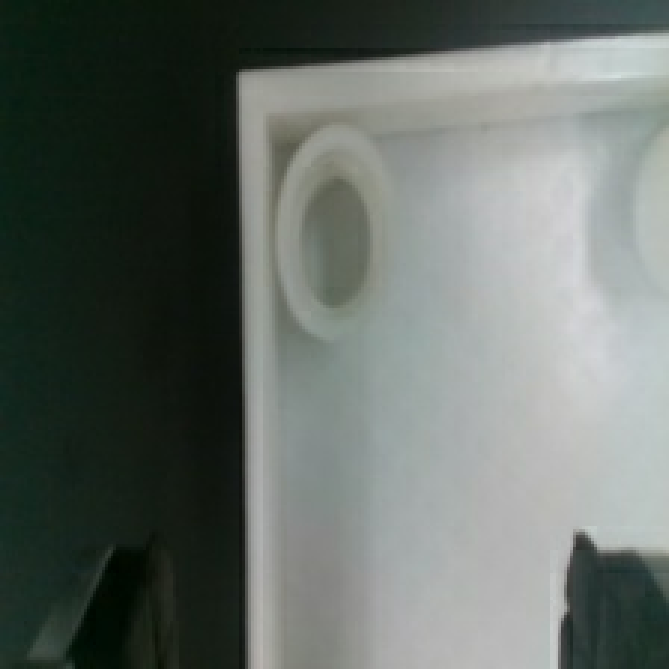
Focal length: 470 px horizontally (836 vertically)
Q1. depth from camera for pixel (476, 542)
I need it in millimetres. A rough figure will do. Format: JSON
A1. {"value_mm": 152}

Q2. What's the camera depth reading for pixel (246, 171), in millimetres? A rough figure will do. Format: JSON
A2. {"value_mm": 133}

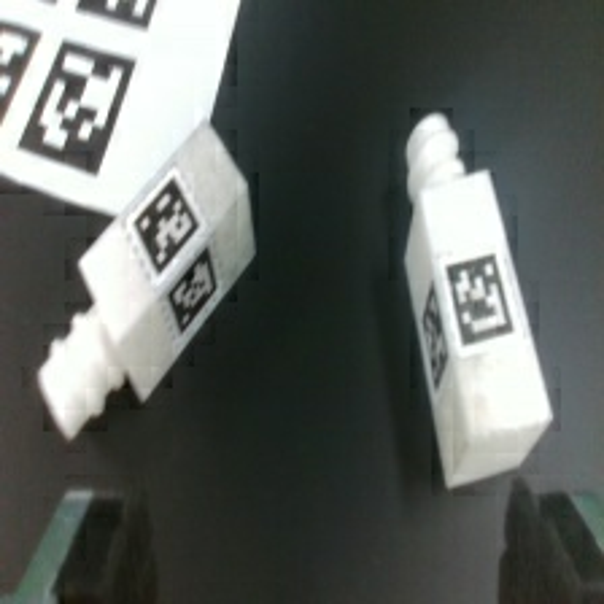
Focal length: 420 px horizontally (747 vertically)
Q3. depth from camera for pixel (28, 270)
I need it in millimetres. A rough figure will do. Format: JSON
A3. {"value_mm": 204}

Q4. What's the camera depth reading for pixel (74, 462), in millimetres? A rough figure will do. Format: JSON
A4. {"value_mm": 177}

